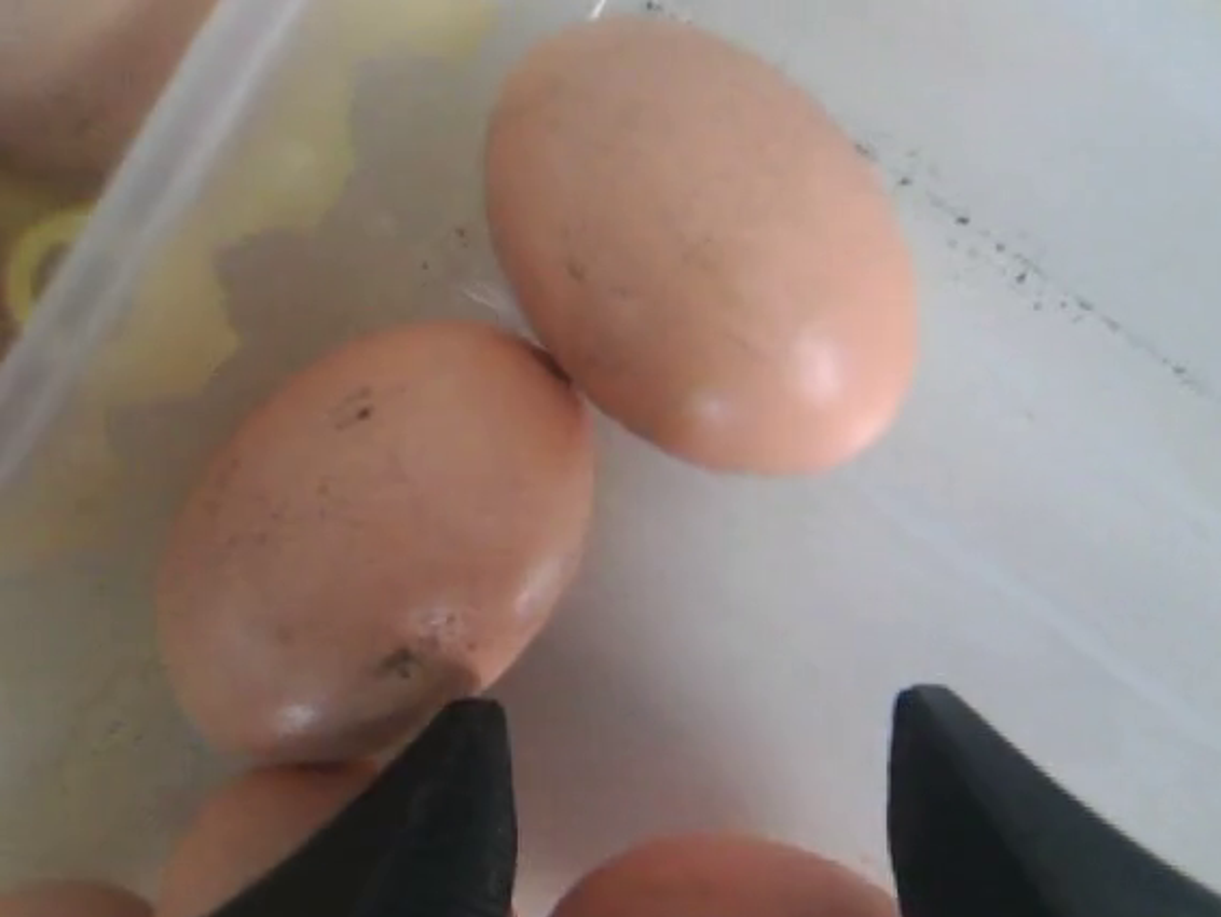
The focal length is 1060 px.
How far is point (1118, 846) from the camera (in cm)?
8.3
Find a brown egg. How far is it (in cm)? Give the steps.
Position in the image: (374, 549)
Edge pixels: (196, 724), (551, 369)
Size in the image = sqrt((551 - 196)**2 + (724 - 369)**2) = 502 px
True size ~ 5.6 cm
Distance = focal length * true size / size in the image = 1060 * 5.6 / 502 = 11.8 cm
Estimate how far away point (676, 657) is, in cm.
15.5
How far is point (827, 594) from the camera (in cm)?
15.3
